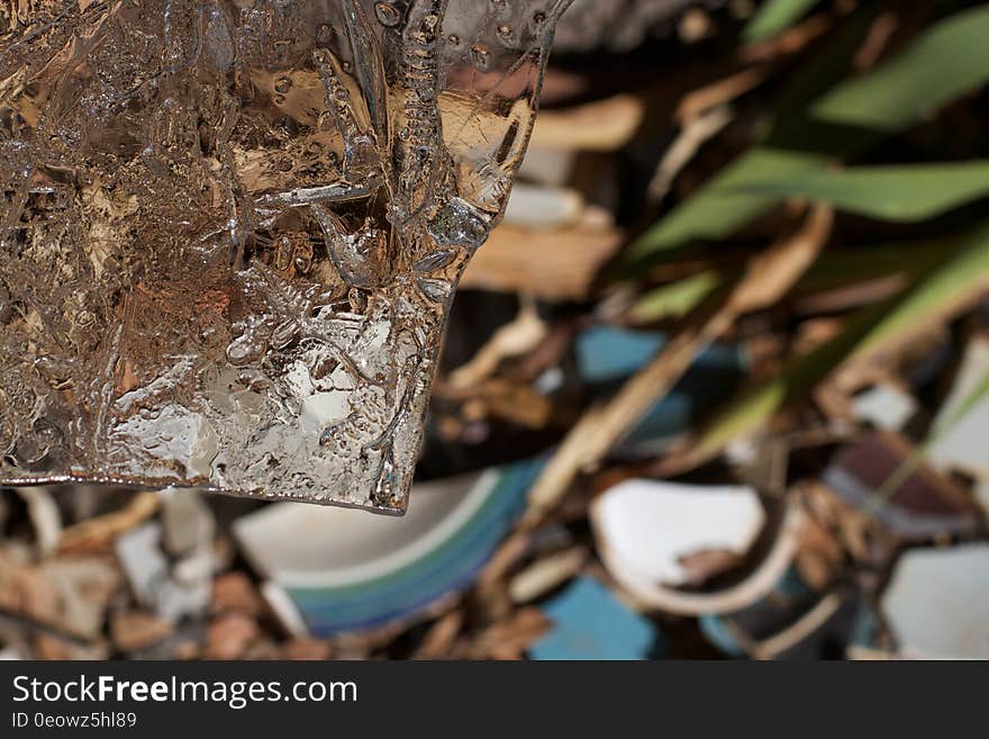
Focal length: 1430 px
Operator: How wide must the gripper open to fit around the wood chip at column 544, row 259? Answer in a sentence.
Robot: A gripper closing on the wood chip at column 544, row 259 needs an opening of about 22 millimetres.
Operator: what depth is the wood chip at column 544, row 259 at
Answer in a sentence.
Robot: From where the picture was taken, the wood chip at column 544, row 259 is about 440 millimetres away.
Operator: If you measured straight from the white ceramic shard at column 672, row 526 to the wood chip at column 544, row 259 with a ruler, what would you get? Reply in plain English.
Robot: Straight-line distance, the white ceramic shard at column 672, row 526 to the wood chip at column 544, row 259: 98 millimetres.
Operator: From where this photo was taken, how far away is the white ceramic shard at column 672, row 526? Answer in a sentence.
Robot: From the lens, the white ceramic shard at column 672, row 526 is about 463 millimetres away.
